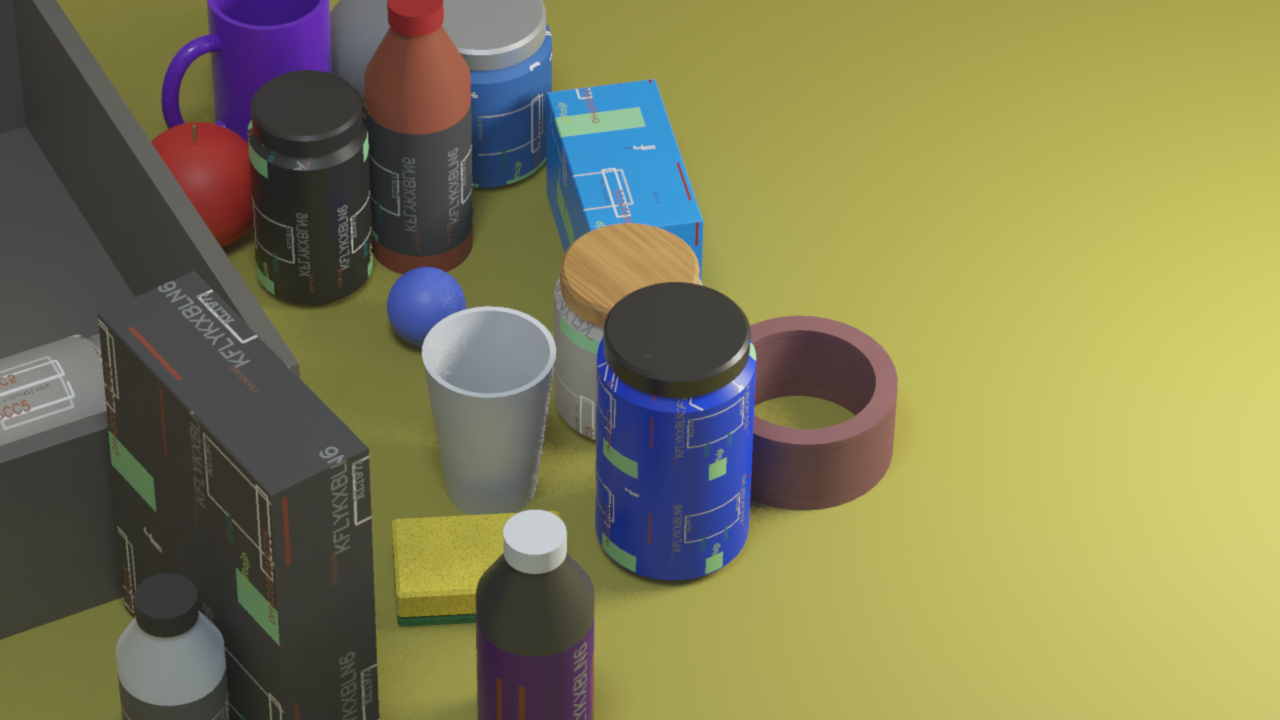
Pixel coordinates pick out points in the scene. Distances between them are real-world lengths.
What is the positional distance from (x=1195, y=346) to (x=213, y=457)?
611 mm

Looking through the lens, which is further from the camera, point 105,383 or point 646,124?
point 646,124

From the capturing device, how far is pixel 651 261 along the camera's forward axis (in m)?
2.300

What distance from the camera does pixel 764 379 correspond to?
2353mm

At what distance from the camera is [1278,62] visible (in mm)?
2583

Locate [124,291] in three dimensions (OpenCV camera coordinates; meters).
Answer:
(-0.283, -0.038, 2.418)

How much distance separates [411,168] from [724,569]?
290 mm

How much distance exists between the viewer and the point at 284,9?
8.160 ft

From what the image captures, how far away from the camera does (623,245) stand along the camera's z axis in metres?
2.309

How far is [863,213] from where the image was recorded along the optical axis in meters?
2.479

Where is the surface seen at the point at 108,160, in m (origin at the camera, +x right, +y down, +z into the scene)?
(-0.286, -0.107, 2.375)

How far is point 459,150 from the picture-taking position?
2.387 m

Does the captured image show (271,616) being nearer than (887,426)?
Yes

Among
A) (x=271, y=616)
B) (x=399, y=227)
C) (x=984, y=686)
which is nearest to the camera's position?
(x=271, y=616)

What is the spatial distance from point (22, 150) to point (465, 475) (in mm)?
390

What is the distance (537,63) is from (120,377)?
417 mm

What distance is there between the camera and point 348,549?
6.810 ft
